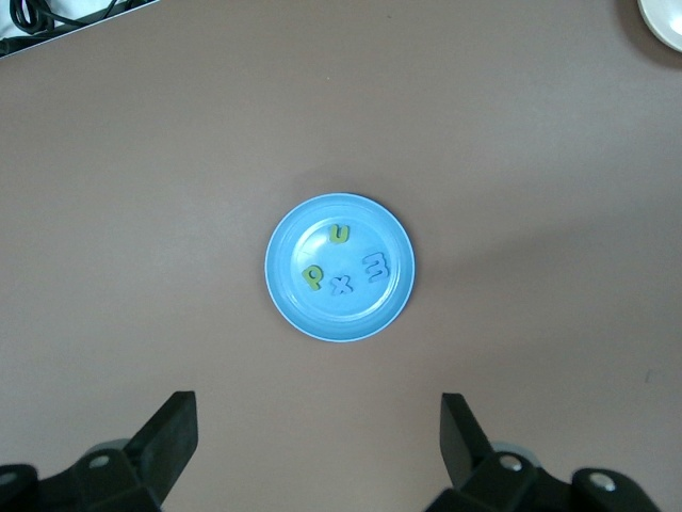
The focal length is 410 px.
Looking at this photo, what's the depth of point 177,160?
Approximately 57.2 centimetres.

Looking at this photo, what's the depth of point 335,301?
Approximately 57.6 centimetres.

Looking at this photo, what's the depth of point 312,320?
Approximately 57.6 centimetres.

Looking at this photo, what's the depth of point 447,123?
Approximately 54.9 centimetres.

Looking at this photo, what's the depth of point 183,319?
Approximately 59.7 centimetres.

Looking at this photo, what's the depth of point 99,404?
Approximately 62.0 centimetres.

